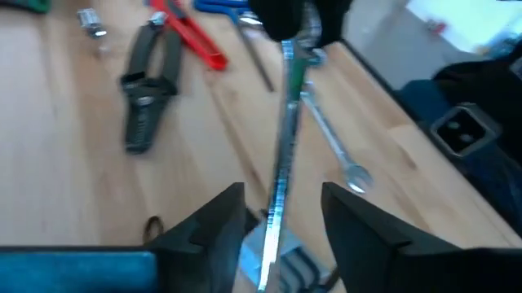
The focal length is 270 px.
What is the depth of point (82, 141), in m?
0.19
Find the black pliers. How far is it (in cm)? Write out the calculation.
Pixel: (149, 92)
Edges: (124, 74), (175, 94)
Size in pixels = √((175 − 124)² + (94 − 74)²) = 55 px
True size ≈ 4.6 cm
Distance = focal length × true size / size in pixels = 270 × 4.6 / 55 = 22.6 cm
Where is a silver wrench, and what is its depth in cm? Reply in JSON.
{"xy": [357, 178], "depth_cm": 24.8}
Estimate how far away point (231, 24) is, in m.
0.35
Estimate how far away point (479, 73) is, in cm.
57.9
